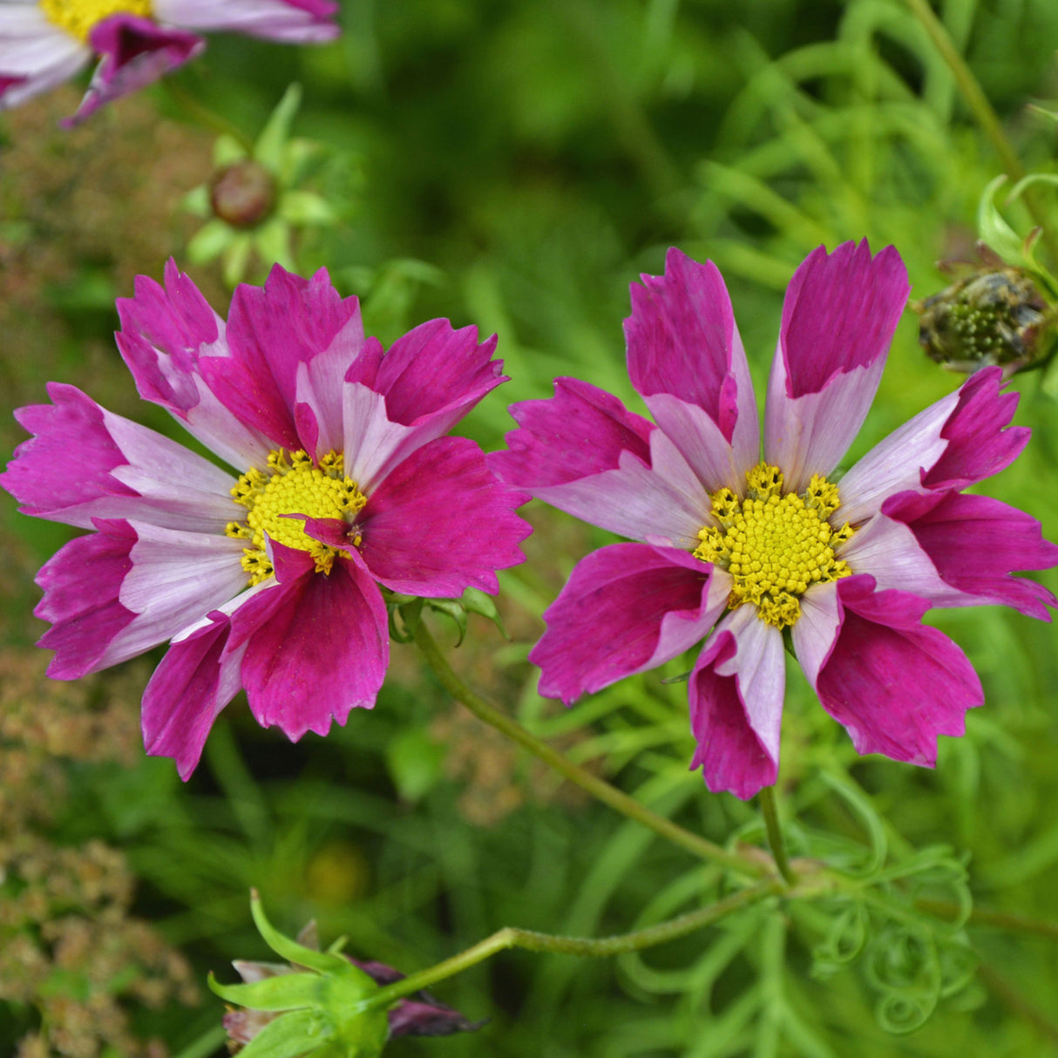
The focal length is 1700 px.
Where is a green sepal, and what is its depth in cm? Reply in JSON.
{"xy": [273, 992], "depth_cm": 19.4}
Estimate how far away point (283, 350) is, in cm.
20.4
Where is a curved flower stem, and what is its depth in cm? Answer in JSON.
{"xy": [570, 943], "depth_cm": 19.5}
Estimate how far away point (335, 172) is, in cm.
28.8
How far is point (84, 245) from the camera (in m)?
0.316
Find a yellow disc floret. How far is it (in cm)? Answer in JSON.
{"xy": [775, 543], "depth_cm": 20.0}
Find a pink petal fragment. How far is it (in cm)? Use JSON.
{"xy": [830, 356], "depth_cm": 20.3}
